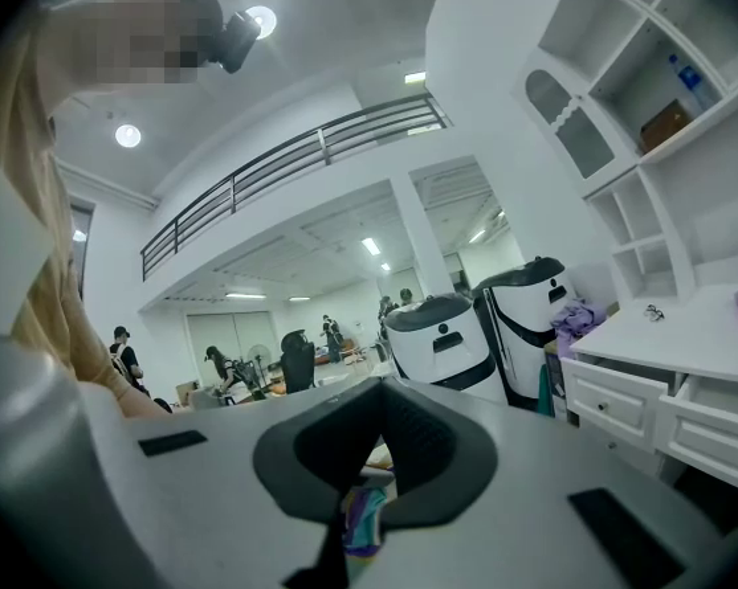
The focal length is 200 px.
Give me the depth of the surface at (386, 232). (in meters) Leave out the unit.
4.12
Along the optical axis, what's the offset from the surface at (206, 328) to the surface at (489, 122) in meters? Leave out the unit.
-3.76
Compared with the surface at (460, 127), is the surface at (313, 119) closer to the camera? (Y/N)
N.
